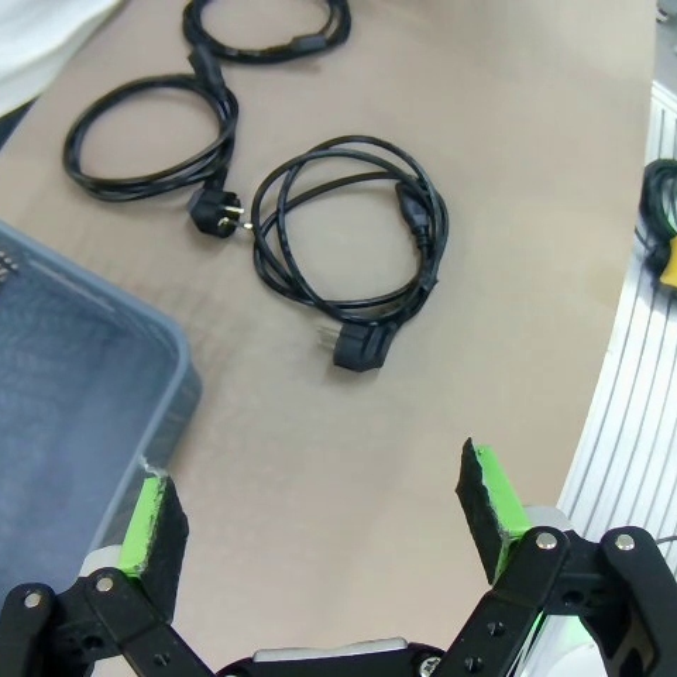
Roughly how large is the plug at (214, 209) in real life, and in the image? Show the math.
Real span ≈ 3.6 cm
Edge pixels: (208, 233), (221, 189)
Span in pixels = sqrt((221 - 208)^2 + (233 - 189)^2) = 46 px
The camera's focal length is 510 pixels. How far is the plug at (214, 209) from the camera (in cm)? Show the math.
Distance = focal length * real span / span in pixels = 510 * 3.6 / 46 = 39.9 cm
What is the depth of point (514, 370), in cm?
40.6
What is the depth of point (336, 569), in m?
0.364
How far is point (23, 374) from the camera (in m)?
0.365
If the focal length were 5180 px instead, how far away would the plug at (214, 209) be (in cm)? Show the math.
Distance = focal length * real span / span in pixels = 5180 * 3.6 / 46 = 405.4 cm
